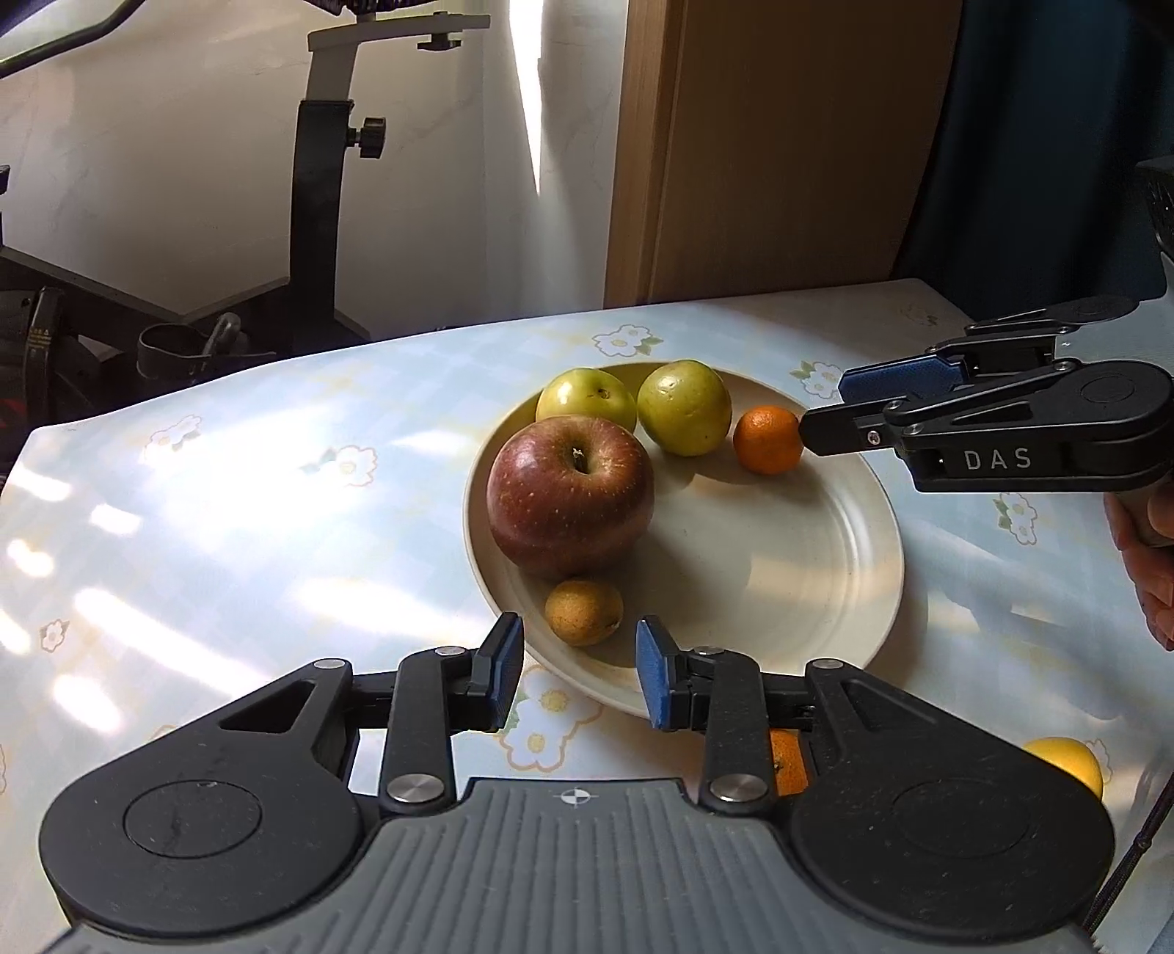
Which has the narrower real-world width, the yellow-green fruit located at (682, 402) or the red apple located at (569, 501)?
the yellow-green fruit

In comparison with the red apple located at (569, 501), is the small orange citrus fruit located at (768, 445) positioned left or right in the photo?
right

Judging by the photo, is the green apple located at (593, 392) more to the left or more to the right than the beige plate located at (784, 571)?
left

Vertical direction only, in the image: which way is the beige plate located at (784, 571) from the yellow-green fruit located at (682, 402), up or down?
down

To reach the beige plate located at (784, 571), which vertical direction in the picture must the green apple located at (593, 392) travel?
down

